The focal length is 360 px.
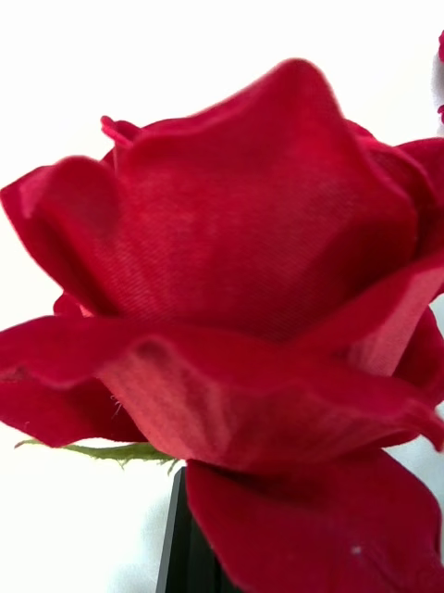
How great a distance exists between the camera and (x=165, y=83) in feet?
0.342

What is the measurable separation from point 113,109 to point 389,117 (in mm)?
81

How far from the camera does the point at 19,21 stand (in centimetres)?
10.2

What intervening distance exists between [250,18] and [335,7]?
2.5 cm

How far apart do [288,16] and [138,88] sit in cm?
4.8

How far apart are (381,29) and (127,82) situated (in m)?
0.076

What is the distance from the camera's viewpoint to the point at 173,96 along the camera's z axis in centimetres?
10.4

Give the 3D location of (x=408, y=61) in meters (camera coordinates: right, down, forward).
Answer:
(0.056, -0.069, 0.106)

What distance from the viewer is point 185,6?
0.340ft

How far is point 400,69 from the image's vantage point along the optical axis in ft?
0.348

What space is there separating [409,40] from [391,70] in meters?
0.010

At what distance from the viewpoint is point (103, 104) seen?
104 millimetres

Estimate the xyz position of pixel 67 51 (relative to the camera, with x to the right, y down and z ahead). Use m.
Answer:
(-0.044, -0.071, 0.103)

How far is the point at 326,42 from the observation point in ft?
0.345

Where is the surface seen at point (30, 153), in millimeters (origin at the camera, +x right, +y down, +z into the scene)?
(-55, -41, 104)

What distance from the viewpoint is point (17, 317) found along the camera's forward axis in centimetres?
10.6

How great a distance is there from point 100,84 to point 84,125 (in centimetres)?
1.3

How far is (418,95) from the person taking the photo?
0.349 ft
